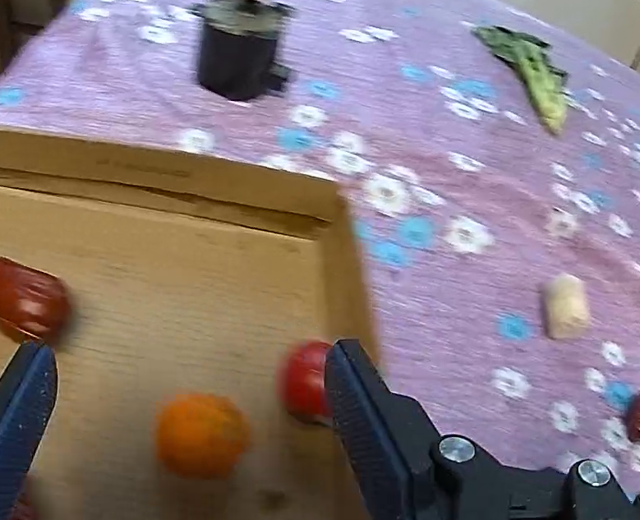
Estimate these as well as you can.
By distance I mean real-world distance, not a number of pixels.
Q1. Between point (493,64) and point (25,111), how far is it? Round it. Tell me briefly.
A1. The distance is about 0.45 meters.

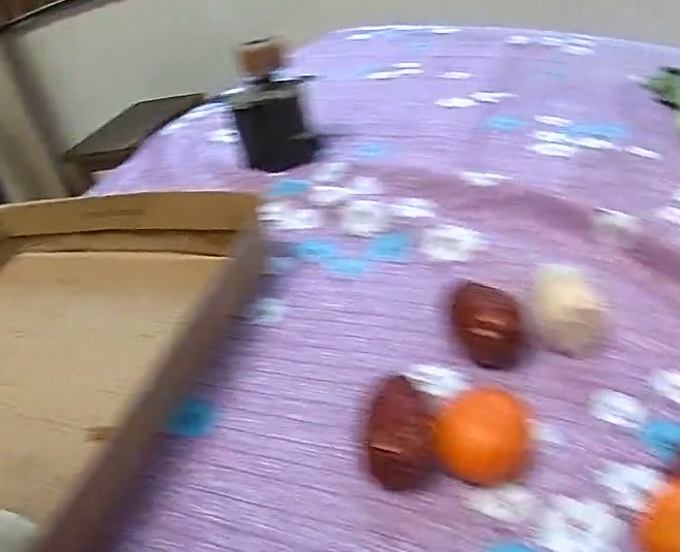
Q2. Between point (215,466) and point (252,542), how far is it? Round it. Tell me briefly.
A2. The distance is about 0.04 meters.

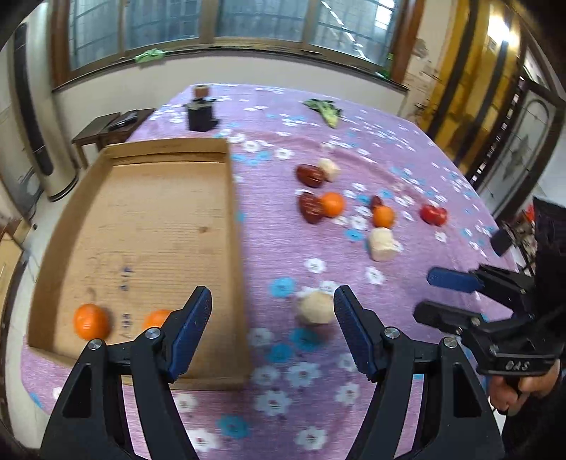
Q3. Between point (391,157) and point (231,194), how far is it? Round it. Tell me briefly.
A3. The distance is about 0.39 meters.

